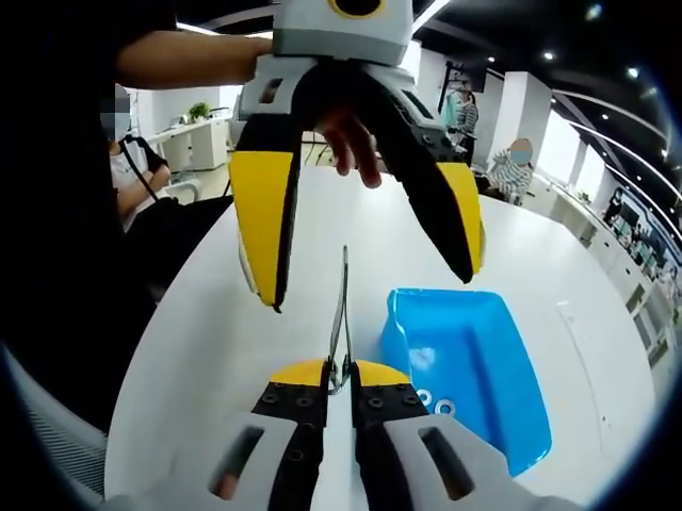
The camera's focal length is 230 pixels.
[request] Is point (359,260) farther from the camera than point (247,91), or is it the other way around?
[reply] point (359,260)
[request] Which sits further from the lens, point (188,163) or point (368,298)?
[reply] point (188,163)
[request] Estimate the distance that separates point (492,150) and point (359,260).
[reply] 4330 mm
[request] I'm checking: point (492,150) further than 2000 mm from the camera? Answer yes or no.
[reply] yes
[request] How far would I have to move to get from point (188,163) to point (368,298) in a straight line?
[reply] 3683 mm
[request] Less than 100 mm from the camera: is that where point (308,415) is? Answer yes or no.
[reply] yes
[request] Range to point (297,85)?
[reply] 78 mm
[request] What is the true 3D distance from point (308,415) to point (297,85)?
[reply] 132 mm
